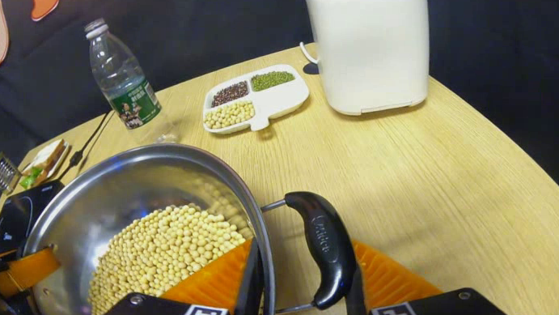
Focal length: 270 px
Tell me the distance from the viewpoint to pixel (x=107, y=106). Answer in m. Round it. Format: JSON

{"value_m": 0.61}

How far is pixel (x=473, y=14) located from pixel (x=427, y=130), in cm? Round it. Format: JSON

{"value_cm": 52}

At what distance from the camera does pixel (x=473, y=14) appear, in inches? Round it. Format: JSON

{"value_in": 16}

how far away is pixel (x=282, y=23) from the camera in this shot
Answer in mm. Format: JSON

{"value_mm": 549}

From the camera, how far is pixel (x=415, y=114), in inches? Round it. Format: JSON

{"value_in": 10}

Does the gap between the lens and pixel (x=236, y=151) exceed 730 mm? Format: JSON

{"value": false}

